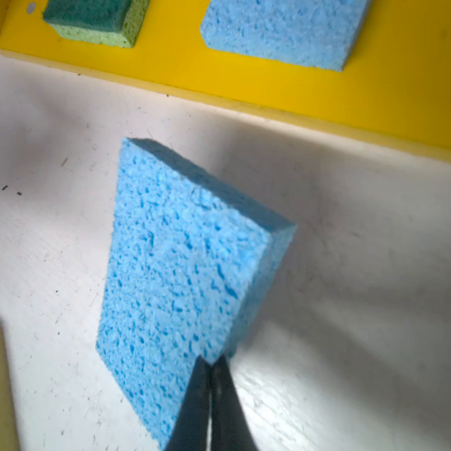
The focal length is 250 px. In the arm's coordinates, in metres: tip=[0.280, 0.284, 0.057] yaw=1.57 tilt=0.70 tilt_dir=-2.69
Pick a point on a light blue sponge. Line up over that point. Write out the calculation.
Light blue sponge: pixel (306, 33)
Where the gripper would land: (238, 334)
Gap right in the picture ~ 0.043 m
Gap up in the picture ~ 0.131 m
Picture right, in the arm's axes = (cos(yaw), sin(yaw)) = (cos(1.57), sin(1.57)) = (0.001, 1.000)
Picture up, in the arm's axes = (-sin(yaw), cos(yaw)) = (-1.000, 0.001)
Move = gap right * picture right + gap up * picture up = 0.043 * (0.001, 1.000) + 0.131 * (-1.000, 0.001) = (-0.131, 0.043) m
Target = tip + move = (0.280, 0.284) + (-0.131, 0.043) = (0.149, 0.327) m
Length of the move = sqrt((-0.131)**2 + 0.043**2) = 0.138 m
Lined up to begin with (within 0.02 m)? 0.138 >= 0.02, so no
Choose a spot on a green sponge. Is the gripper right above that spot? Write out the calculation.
Green sponge: pixel (90, 21)
Where the gripper would land: (238, 334)
Gap right in the picture ~ -0.080 m
Gap up in the picture ~ 0.175 m
Picture right, in the arm's axes = (cos(yaw), sin(yaw)) = (cos(1.57), sin(1.57)) = (0.001, 1.000)
Picture up, in the arm's axes = (-sin(yaw), cos(yaw)) = (-1.000, 0.001)
Move = gap right * picture right + gap up * picture up = -0.080 * (0.001, 1.000) + 0.175 * (-1.000, 0.001) = (-0.175, -0.080) m
Target = tip + move = (0.280, 0.284) + (-0.175, -0.080) = (0.105, 0.204) m
Length of the move = sqrt((-0.175)**2 + (-0.080)**2) = 0.192 m
Lined up (within 0.02 m)? 0.192 >= 0.02, so no
